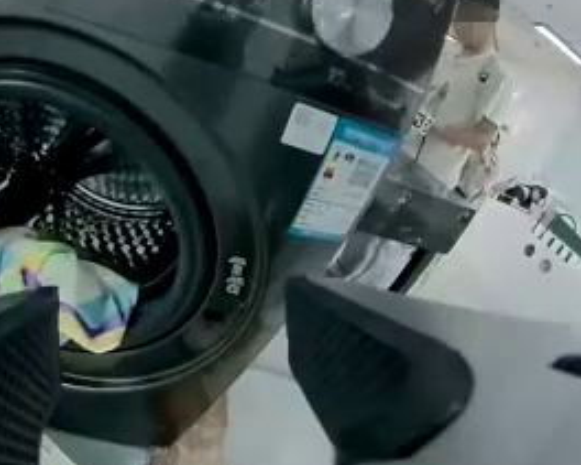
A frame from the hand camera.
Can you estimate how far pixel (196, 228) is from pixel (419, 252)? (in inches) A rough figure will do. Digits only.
34

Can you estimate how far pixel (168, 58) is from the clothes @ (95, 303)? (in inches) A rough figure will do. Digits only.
12

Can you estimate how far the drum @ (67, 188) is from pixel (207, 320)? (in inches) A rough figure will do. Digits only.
21

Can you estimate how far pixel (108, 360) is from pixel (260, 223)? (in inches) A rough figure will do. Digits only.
12

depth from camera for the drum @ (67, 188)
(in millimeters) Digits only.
654

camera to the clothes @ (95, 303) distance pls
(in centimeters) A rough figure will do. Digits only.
37

